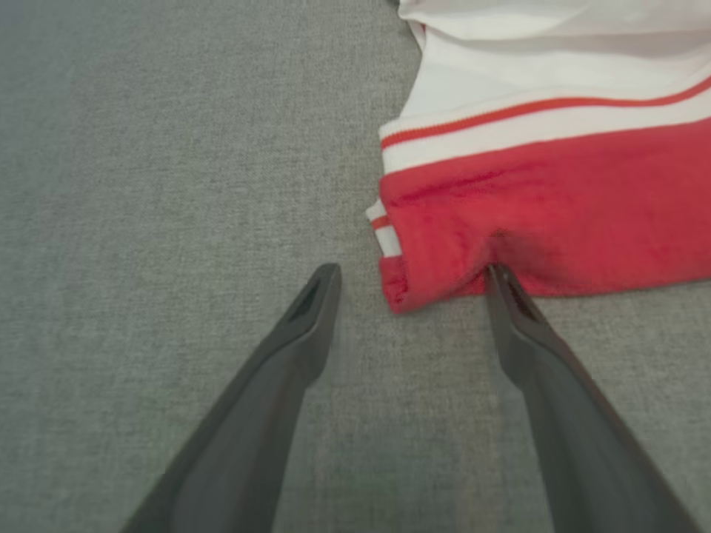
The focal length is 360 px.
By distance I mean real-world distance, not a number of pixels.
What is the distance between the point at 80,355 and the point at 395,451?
0.332ft

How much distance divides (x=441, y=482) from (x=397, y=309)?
45 millimetres

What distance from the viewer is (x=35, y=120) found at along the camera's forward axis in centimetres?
18.0

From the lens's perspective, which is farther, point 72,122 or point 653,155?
point 72,122

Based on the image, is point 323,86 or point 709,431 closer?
point 709,431

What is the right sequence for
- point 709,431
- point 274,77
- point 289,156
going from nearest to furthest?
point 709,431 → point 289,156 → point 274,77

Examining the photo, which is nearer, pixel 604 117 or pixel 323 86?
pixel 604 117

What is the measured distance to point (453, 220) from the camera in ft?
0.313

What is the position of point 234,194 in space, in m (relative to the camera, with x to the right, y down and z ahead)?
(-0.042, -0.026, 0.133)

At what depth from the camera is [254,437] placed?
0.065 meters

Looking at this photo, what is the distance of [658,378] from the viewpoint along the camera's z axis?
85 millimetres

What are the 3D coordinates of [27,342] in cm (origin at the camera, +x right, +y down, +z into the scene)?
(-10.7, 2.5, 12.8)

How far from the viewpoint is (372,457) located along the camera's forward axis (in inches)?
3.69

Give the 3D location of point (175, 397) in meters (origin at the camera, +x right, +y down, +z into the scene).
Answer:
(-0.050, 0.037, 0.110)

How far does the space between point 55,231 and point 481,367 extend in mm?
158

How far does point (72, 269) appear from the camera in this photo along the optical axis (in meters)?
0.135

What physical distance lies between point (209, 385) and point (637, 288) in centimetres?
12.4

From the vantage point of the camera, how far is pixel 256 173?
135 millimetres

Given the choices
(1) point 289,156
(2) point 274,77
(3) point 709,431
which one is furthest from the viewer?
(2) point 274,77

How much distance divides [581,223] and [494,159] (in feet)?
0.098

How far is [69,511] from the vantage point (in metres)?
0.105

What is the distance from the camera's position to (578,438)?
0.186ft
